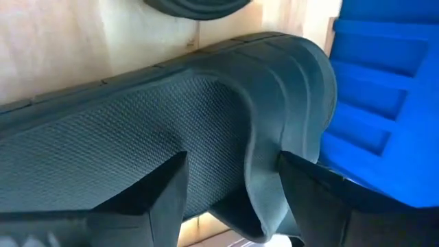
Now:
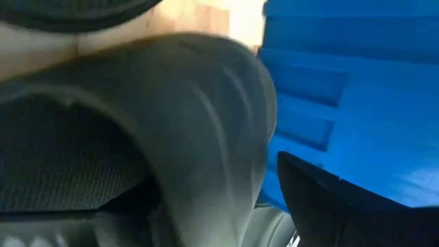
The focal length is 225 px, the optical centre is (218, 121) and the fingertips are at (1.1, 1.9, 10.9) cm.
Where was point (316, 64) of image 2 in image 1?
[396, 34]
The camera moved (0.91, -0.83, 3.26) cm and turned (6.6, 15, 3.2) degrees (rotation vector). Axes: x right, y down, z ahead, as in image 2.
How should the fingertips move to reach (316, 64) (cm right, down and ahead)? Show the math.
Match in image 1: (396, 34)
Lens distortion: small
Corrected for the turn = (396, 34) rotated by (-6.6, -15, -3.2) degrees = (308, 66)
Parallax in x = 308 - 316 = -8 px, too small to triangulate
Depth by eye ≈ 14.7 cm
Right of the camera = (x - centre x) · depth / focal length = (316 - 218) · 14.7 / 225 = 6.4 cm
Down from the camera = (y - centre y) · depth / focal length = (64 - 121) · 14.7 / 225 = -3.7 cm
From the fingertips = (right, down, depth) - fingertips = (6.4, -3.7, 14.7) - (1.1, 1.9, 10.9) = (5.3, -5.6, 3.8) cm
Would closing now pinch that exact spot? no
